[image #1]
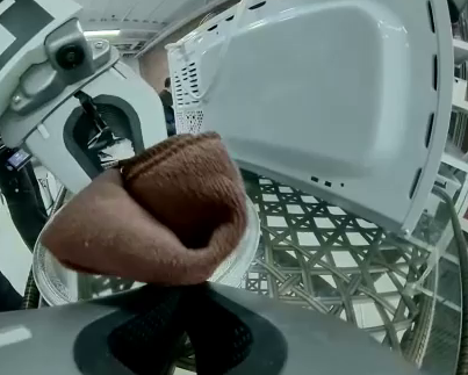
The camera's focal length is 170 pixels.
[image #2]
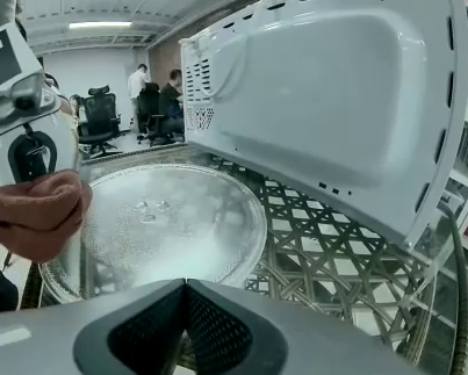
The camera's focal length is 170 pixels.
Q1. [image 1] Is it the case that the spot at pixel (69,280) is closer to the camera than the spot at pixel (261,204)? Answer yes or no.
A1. Yes.

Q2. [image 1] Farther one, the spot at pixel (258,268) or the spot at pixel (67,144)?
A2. The spot at pixel (258,268).

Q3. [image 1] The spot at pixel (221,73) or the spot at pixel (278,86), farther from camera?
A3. The spot at pixel (221,73).

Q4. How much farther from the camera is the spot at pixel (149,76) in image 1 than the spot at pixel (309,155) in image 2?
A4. 361.6 centimetres.

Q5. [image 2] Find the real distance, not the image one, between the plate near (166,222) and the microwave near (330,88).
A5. Around 21.8 centimetres.

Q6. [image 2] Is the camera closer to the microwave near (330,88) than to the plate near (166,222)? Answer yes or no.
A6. Yes.

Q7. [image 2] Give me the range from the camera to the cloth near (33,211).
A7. Around 7.0 centimetres.

